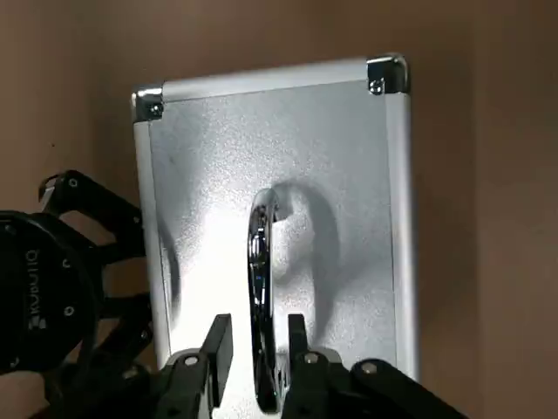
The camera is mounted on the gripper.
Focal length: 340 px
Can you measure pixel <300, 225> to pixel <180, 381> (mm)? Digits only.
104
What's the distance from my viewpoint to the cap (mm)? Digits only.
No cap in view
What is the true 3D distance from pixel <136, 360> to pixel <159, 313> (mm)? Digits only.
132
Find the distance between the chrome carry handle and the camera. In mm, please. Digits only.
143
